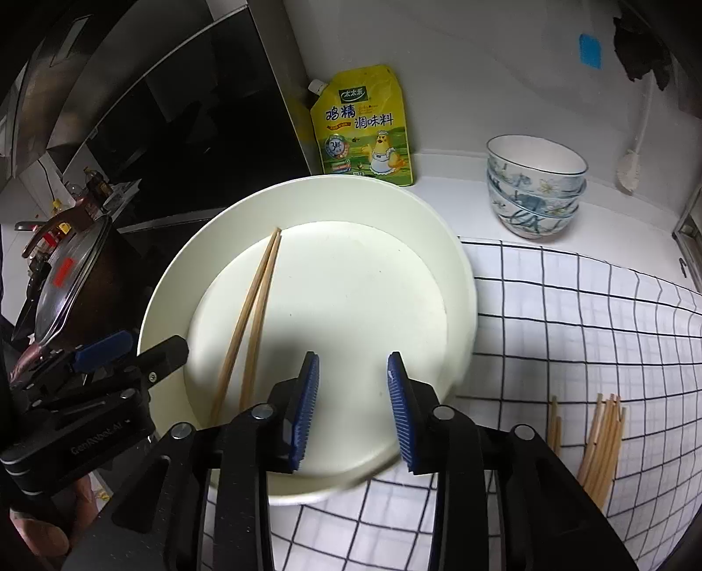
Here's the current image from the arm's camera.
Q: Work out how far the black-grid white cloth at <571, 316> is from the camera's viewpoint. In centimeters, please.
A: 20.5 centimeters
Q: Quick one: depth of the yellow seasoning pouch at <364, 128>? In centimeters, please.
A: 30.6 centimeters
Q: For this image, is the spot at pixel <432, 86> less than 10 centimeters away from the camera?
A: no
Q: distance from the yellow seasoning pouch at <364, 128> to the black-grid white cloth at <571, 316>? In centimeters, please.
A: 33.3 centimeters
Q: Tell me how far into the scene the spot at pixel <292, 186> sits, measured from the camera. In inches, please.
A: 10.6 inches
